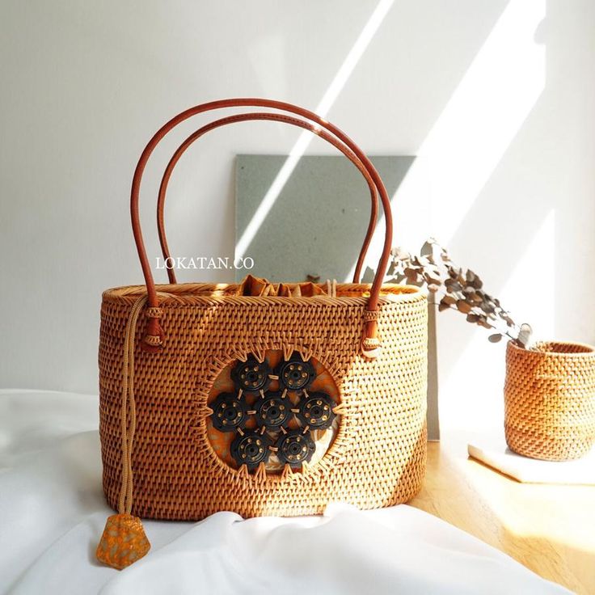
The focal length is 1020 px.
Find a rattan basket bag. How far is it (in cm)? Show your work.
Location: (259, 380)
Opposite edges: (97, 551), (391, 238)
Size in pixels = √((391 - 97)² + (551 - 238)²) = 429 px
Actual size ≈ 38.2 cm
Distance = focal length × actual size / size in pixels = 1020 × 38.2 / 429 = 90.8 cm
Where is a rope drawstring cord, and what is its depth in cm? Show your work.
Location: (124, 407)
Opposite edges: (124, 512), (139, 297)
Size in pixels = √((139 - 124)² + (512 - 297)²) = 216 px
Actual size ≈ 18.9 cm
Distance = focal length × actual size / size in pixels = 1020 × 18.9 / 216 = 89.2 cm
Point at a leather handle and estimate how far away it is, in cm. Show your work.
Location: (256, 103)
Opposite edges: (132, 190), (390, 241)
Size in pixels = √((390 - 132)² + (241 - 190)²) = 263 px
Actual size ≈ 22.8 cm
Distance = focal length × actual size / size in pixels = 1020 × 22.8 / 263 = 88.4 cm
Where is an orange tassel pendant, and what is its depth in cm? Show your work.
Location: (122, 542)
Opposite edges: (109, 565), (136, 516)
Size in pixels = √((136 - 109)² + (565 - 516)²) = 56 px
Actual size ≈ 4.5 cm
Distance = focal length × actual size / size in pixels = 1020 × 4.5 / 56 = 82.0 cm
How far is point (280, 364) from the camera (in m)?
0.90
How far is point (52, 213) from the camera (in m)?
1.28
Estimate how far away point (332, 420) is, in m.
0.92
